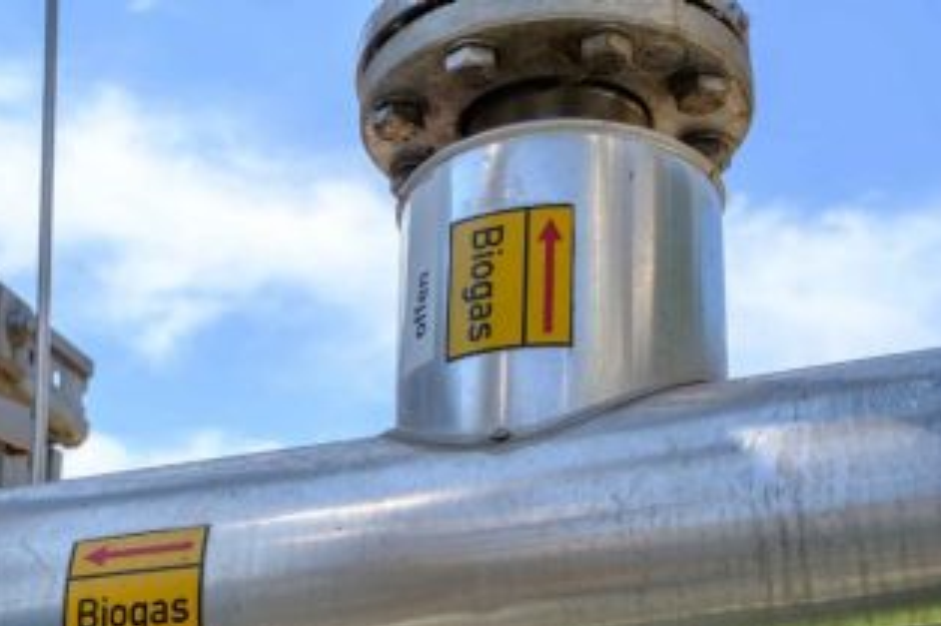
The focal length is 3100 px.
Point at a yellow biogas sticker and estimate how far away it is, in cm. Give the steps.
Location: (510, 280)
Endpoints: (480, 351), (546, 205)
Apparent span = sqrt((546 - 480)**2 + (351 - 205)**2) = 160 px
Real span ~ 9.6 cm
Depth = focal length * real span / apparent span = 3100 * 9.6 / 160 = 186.0 cm
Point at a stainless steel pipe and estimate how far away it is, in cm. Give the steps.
Location: (555, 277)
Endpoints: (400, 363), (717, 187)
Apparent span = sqrt((717 - 400)**2 + (363 - 187)**2) = 363 px
Real span ~ 21.6 cm
Depth = focal length * real span / apparent span = 3100 * 21.6 / 363 = 184.5 cm
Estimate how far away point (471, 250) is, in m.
1.852
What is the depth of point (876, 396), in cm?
164.9
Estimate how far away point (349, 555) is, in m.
1.722
